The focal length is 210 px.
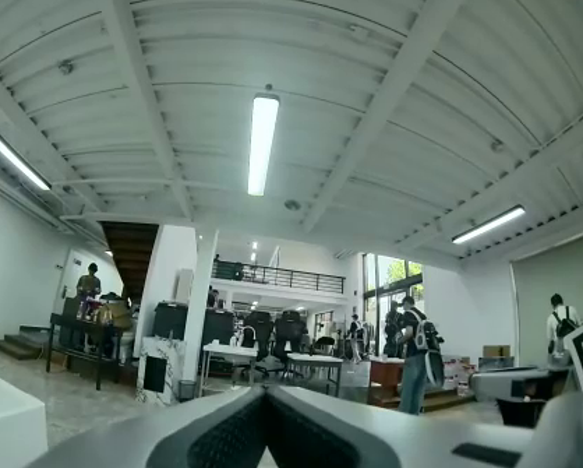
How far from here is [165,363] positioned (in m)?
2.022

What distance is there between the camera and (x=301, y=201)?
3283 millimetres

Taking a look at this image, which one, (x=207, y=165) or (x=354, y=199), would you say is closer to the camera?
(x=207, y=165)

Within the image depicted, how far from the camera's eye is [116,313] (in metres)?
2.542

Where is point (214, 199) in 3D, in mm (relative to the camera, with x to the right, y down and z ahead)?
(-1238, -597, 3331)

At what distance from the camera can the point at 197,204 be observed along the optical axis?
136.89 inches

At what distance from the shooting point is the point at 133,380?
2.272 meters

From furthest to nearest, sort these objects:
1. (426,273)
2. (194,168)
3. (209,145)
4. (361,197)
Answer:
(426,273)
(361,197)
(194,168)
(209,145)

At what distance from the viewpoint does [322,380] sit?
9.690ft

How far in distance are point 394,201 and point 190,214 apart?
3.219 metres

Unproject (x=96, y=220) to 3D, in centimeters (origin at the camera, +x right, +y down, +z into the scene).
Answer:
(-380.1, -47.2, 324.0)

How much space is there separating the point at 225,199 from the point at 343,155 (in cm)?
191.2

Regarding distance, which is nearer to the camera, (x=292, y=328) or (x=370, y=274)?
(x=292, y=328)

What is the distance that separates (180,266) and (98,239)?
2.281m

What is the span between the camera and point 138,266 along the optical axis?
166.87 inches

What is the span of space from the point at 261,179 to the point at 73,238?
5.010 m

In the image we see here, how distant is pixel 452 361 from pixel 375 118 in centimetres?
476.9

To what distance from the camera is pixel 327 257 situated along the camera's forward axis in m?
6.562

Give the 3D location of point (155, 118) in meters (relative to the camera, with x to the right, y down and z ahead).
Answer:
(-1.290, -1.220, 1.795)

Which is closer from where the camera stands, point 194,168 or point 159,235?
point 194,168

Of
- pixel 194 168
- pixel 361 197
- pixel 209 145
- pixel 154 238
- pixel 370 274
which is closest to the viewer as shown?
pixel 209 145

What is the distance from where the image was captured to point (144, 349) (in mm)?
2028

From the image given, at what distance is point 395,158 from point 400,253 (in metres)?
2.450
